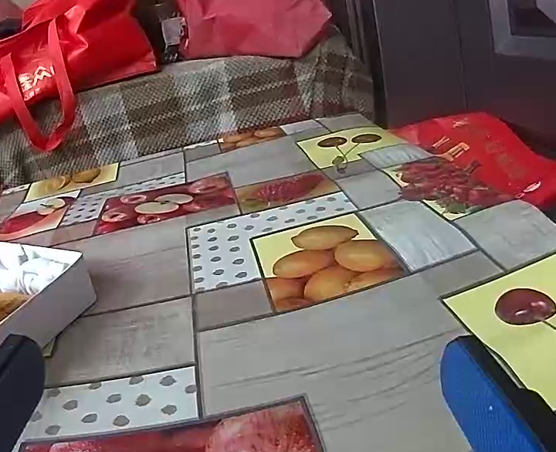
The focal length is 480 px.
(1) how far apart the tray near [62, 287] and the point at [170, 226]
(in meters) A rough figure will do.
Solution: About 0.16 m.
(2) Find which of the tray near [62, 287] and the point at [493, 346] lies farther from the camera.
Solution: The tray near [62, 287], it's more distant.
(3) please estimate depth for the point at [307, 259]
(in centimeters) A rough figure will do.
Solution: It's roughly 38 cm from the lens.
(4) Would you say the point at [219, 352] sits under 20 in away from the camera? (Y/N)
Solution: Y
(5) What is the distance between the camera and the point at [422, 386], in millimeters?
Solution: Maybe 229 mm.
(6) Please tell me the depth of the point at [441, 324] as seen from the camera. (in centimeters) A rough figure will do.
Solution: Approximately 27 cm.
